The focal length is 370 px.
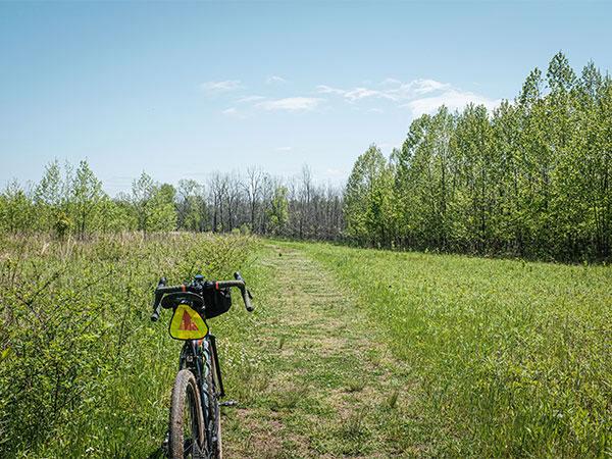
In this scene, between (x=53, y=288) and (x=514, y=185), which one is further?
(x=514, y=185)

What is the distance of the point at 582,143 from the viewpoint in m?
22.4

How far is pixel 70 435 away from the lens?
3.10 metres

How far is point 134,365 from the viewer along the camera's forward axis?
420 centimetres

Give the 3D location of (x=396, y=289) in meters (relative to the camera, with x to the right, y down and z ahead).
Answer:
(2.61, 1.73, 10.66)

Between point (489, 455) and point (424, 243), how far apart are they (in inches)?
1549

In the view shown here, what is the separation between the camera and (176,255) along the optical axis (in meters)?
11.7

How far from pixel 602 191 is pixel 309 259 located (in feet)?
60.0

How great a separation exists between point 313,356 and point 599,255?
24816mm

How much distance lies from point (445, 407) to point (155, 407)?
320 centimetres

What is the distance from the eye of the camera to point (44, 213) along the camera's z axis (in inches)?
788

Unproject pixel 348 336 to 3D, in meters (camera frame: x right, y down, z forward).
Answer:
(0.84, 2.12, 7.34)

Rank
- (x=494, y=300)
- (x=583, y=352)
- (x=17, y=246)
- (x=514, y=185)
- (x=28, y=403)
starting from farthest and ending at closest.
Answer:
(x=514, y=185), (x=17, y=246), (x=494, y=300), (x=583, y=352), (x=28, y=403)

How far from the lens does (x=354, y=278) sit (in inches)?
530

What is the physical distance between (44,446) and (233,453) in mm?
1560

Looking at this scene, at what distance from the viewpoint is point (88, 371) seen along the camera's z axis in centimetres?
338

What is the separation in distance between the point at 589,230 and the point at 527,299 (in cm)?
1918

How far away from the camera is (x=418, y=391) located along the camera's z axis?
4.78m

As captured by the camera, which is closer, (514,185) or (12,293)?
(12,293)

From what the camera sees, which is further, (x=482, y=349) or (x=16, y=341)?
(x=482, y=349)

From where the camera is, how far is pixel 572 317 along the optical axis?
7090 millimetres

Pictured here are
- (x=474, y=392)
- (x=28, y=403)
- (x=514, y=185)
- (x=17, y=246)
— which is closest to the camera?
(x=28, y=403)

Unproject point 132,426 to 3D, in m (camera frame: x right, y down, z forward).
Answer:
(-1.62, 1.84, 3.44)
